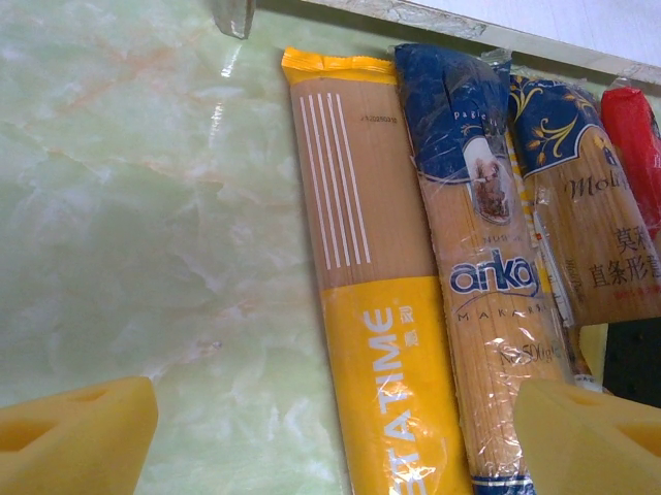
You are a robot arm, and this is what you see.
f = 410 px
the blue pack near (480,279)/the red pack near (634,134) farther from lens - the red pack
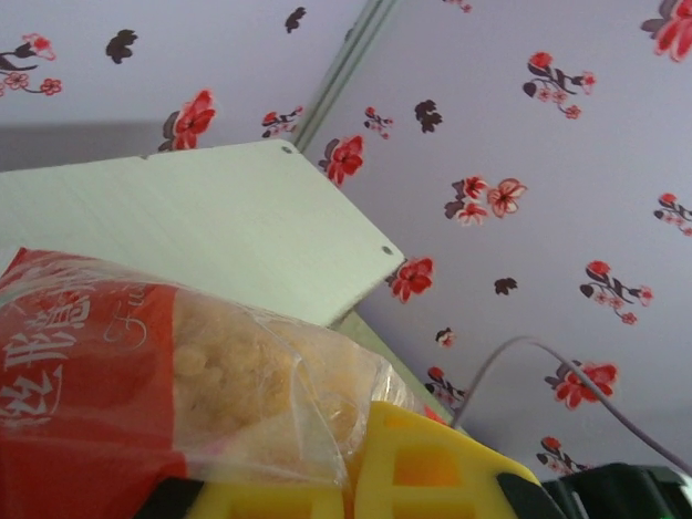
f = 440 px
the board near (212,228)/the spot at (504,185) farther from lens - the spot at (504,185)
